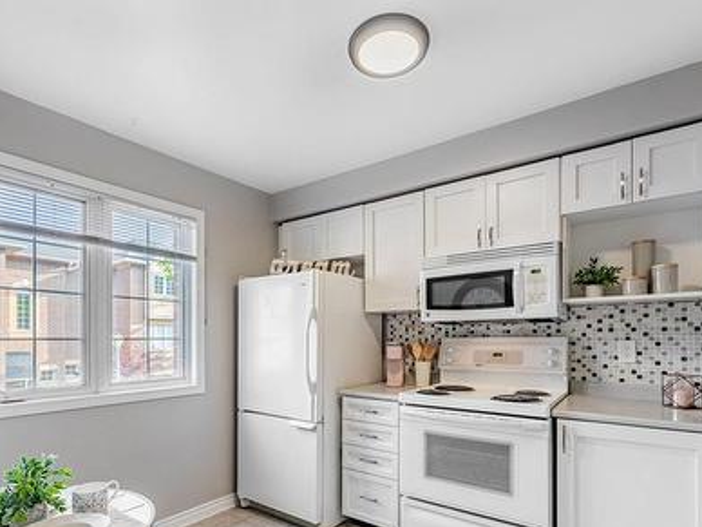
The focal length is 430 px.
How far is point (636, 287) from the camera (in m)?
2.184
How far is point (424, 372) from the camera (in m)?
2.936
